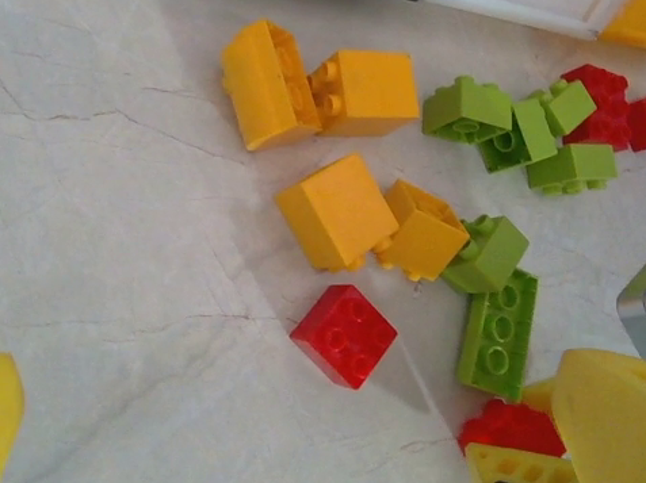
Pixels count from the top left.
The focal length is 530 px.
For an arm entering from the left edge of the camera's view, which of the green lego at (469, 112) or the red lego at (341, 333) is first in line?
the red lego
Explaining to a person looking back at the camera: is the red lego at (341, 333) on their left or right relative to the green lego at (469, 112)?
right
With pixel rows counted downward from the top edge, which has the larger row number, the yellow lego at (336, 211) or the green lego at (469, 112)?
the yellow lego
